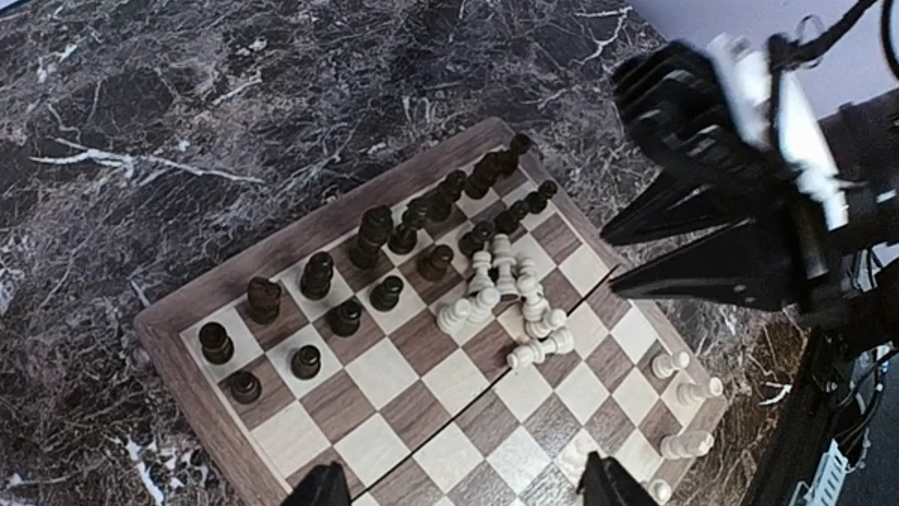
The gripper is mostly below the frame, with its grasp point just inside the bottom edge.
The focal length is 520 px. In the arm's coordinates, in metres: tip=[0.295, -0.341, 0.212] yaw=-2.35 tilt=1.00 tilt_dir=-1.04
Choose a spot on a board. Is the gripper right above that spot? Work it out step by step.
Board: at (422, 410)
Spot straight below the gripper: (334, 485)
Error right in the image ≈ 0.042 m
Error up in the image ≈ 0.043 m
Image right, in the arm's axes = (cos(yaw), sin(yaw)) = (cos(-2.35), sin(-2.35)) = (-0.703, -0.711)
Image up, in the arm's axes = (-sin(yaw), cos(yaw)) = (0.711, -0.703)
Move = error right * image right + error up * image up = 0.042 * (-0.703, -0.711) + 0.043 * (0.711, -0.703) = (0.001, -0.060) m
Goal = tip + move = (0.295, -0.341) + (0.001, -0.060) = (0.296, -0.401) m
Distance to move = sqrt(0.001^2 + (-0.060)^2) = 0.060 m
Lined up (within 0.02 m)? 0.060 >= 0.02, so no
